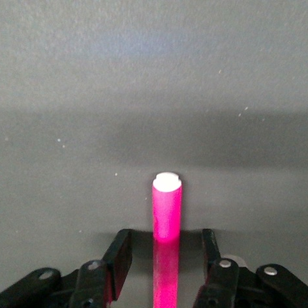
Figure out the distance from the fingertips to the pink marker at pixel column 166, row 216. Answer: Roughly 0.038 meters
